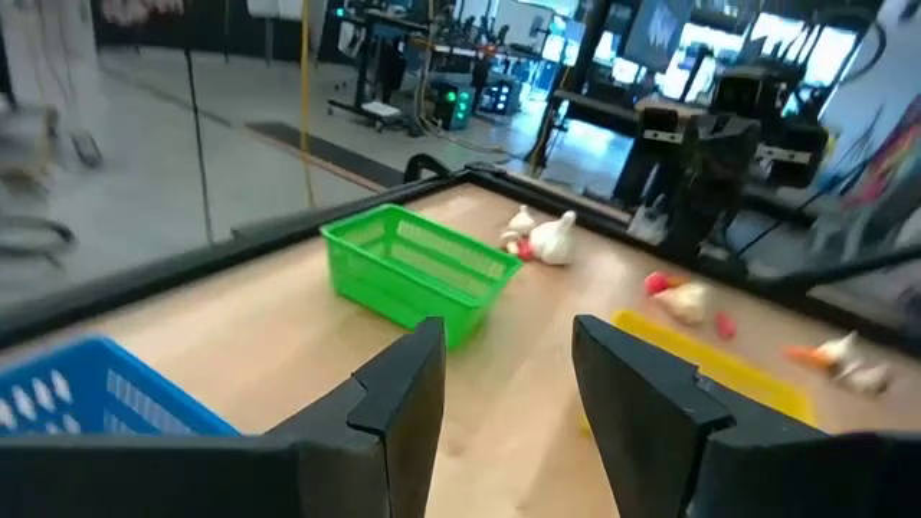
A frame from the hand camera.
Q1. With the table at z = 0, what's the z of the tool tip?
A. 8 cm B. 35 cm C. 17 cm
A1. C.

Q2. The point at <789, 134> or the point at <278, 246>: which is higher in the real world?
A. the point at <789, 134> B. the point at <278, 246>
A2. A.

